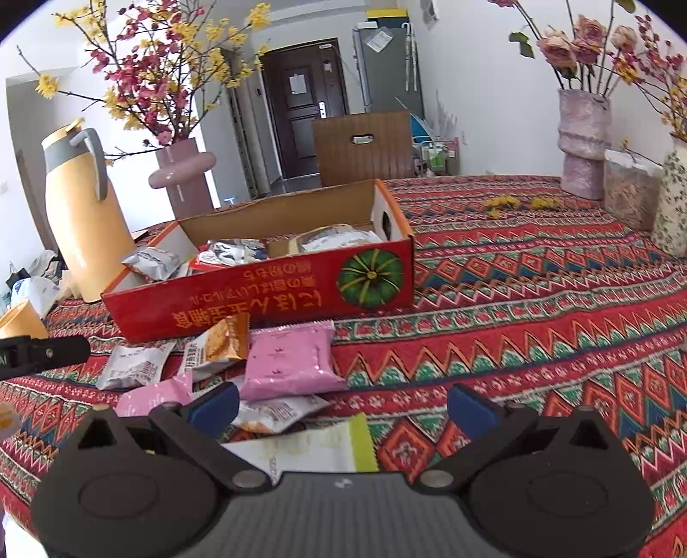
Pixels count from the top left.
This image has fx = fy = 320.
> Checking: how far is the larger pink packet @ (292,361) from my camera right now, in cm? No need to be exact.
Around 22 cm
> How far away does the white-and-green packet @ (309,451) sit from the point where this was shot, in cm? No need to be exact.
Around 15 cm
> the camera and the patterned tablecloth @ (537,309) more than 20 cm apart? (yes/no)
Yes
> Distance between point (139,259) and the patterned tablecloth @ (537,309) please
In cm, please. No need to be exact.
Around 43 cm
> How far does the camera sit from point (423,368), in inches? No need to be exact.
Around 9 in
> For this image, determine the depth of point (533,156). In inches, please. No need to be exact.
Around 37 in
